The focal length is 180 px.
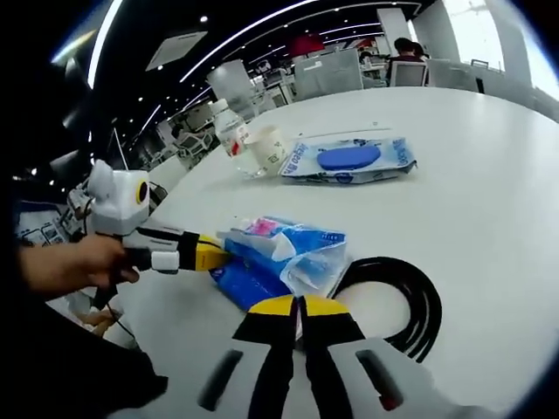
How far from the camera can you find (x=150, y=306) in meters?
0.22

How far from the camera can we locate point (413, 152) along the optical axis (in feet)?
0.87

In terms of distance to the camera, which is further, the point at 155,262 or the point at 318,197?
the point at 318,197

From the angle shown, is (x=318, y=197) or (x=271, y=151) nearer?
(x=318, y=197)

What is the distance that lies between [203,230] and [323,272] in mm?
262

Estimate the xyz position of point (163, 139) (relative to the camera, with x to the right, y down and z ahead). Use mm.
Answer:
(-3979, -2205, 4145)

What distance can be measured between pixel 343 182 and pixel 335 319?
0.21m

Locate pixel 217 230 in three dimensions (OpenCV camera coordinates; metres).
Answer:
(-0.139, 0.030, 0.300)

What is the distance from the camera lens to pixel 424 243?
0.516 feet

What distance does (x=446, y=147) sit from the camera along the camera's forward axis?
0.24 meters

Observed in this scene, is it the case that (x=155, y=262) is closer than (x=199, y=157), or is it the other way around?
(x=155, y=262)

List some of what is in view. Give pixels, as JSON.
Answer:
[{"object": "black cable", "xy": [403, 297]}]

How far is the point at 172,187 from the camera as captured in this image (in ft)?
5.84

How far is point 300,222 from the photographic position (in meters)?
0.24

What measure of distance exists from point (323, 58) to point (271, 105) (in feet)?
9.00

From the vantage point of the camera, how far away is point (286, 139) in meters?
0.50

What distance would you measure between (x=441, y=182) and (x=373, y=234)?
0.14 metres

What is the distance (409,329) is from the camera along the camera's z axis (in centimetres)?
10.6
